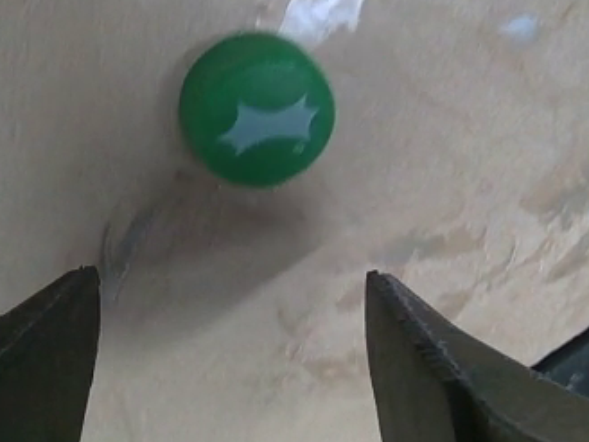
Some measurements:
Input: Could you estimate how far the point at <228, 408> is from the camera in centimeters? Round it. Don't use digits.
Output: Nineteen centimetres
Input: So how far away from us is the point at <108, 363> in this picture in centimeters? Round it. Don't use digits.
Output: Seventeen centimetres
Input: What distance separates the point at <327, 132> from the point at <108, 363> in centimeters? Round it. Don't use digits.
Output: Eight centimetres
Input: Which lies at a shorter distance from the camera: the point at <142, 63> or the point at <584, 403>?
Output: The point at <584, 403>
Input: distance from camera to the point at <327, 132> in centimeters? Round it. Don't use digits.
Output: Fourteen centimetres
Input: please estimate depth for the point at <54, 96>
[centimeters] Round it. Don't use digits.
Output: Thirteen centimetres
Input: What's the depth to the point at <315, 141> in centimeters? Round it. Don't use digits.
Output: Fourteen centimetres
